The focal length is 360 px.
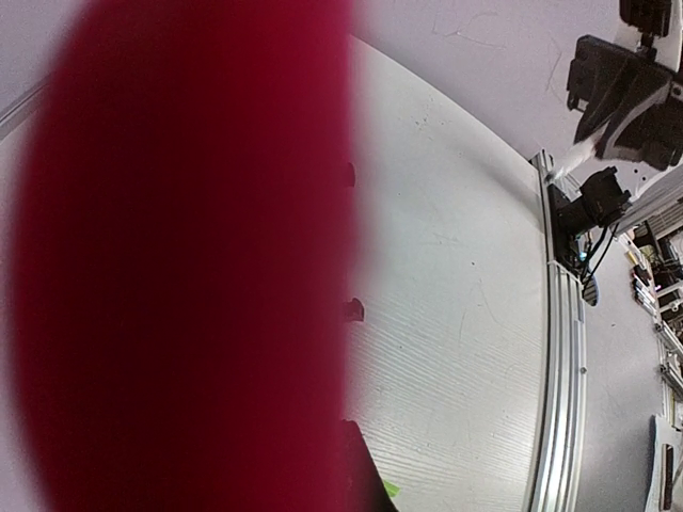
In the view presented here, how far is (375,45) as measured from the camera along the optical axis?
0.625 metres

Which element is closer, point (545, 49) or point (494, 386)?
point (494, 386)

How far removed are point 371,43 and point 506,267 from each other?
0.480 meters

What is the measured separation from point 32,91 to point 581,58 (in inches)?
19.91

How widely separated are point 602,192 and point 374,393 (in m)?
0.491

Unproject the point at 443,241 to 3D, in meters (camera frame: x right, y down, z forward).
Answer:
(0.138, -0.010, 0.437)

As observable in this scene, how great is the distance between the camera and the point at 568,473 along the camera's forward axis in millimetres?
343

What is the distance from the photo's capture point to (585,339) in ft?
1.543

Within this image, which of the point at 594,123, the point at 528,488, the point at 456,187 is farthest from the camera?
the point at 456,187

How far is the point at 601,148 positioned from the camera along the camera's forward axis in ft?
0.503

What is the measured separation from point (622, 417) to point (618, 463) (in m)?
0.085

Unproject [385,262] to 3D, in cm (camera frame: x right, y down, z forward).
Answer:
(5.7, 1.4, 38.3)

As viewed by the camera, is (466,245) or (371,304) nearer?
(371,304)

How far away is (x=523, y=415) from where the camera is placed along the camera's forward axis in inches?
14.52

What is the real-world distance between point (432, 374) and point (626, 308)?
0.597 meters

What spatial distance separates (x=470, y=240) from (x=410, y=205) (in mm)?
100

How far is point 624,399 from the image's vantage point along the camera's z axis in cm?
46.9

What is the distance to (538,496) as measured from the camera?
31.7 centimetres

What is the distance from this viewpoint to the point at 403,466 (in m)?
0.287

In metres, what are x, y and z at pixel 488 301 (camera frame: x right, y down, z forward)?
(0.196, 0.065, 0.427)

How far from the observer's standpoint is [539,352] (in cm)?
42.9

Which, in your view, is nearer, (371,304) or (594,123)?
(594,123)

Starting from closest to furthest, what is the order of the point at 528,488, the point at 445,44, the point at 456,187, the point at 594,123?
the point at 594,123, the point at 528,488, the point at 456,187, the point at 445,44
